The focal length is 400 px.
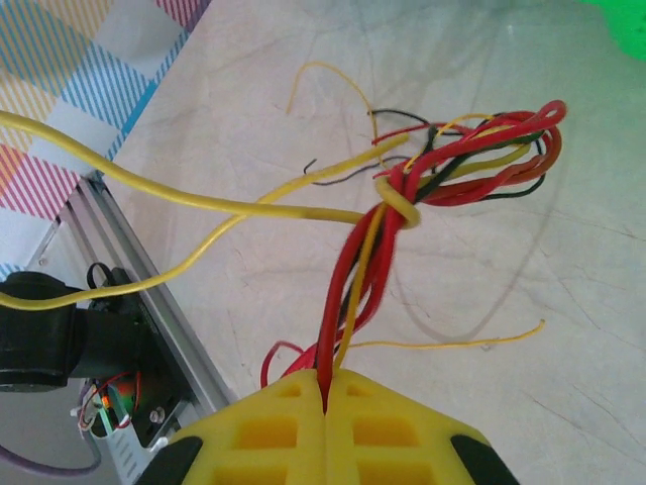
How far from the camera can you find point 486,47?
0.277 metres

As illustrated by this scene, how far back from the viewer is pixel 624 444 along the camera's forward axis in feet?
0.604

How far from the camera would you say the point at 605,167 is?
0.217 meters

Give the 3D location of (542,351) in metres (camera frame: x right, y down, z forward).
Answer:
(0.120, 0.058, 0.211)

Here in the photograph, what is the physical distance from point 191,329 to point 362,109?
0.249m

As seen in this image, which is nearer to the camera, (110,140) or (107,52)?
(107,52)

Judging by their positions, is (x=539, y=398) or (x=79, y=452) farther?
(x=79, y=452)

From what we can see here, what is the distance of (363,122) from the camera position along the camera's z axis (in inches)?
12.58

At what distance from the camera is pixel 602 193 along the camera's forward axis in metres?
0.215

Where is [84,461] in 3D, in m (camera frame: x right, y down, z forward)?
(-0.246, 0.228, 0.413)

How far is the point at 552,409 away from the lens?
202mm

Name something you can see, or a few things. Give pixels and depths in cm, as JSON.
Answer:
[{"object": "knot", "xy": [397, 207], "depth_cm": 9.1}]

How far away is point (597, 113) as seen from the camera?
0.744 feet

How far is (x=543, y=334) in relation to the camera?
213 millimetres

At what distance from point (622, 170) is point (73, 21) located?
586 millimetres

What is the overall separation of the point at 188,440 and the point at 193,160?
413 millimetres

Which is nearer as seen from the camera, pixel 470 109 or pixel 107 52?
pixel 470 109

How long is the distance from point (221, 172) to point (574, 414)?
34.6cm
